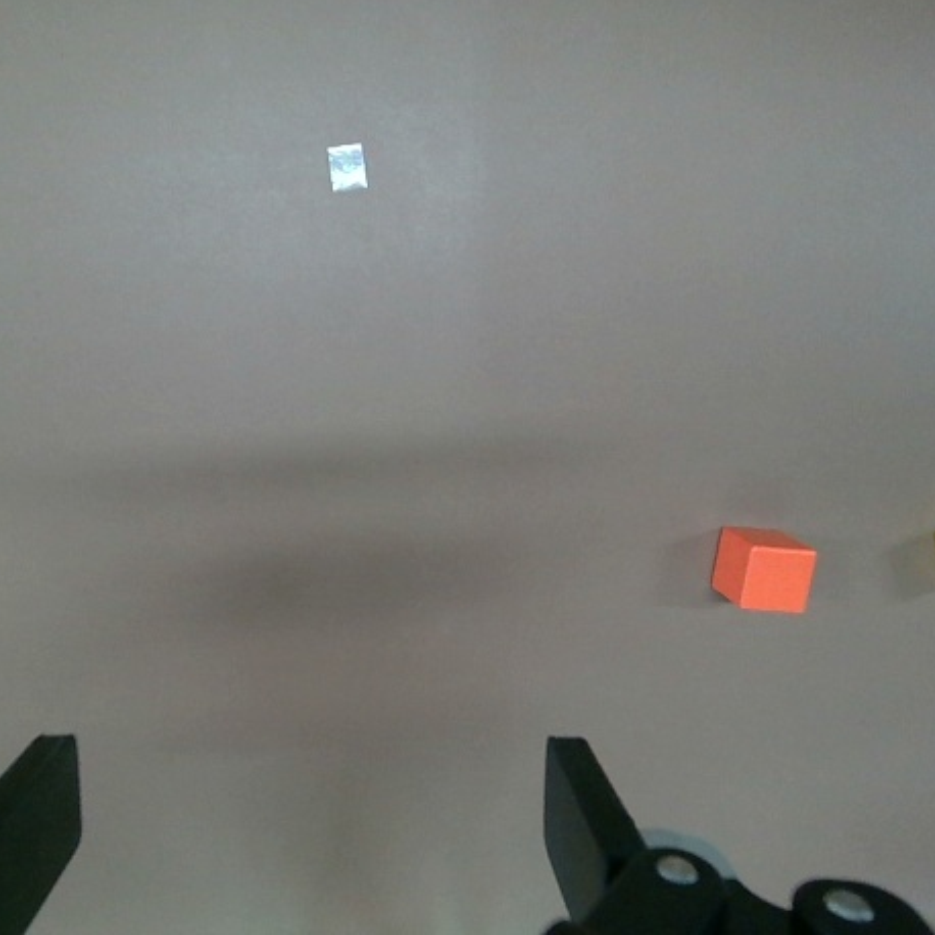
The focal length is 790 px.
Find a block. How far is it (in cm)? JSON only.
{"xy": [760, 566], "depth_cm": 57.1}
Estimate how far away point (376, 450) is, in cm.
59.2
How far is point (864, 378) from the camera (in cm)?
59.5
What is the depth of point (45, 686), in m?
0.62
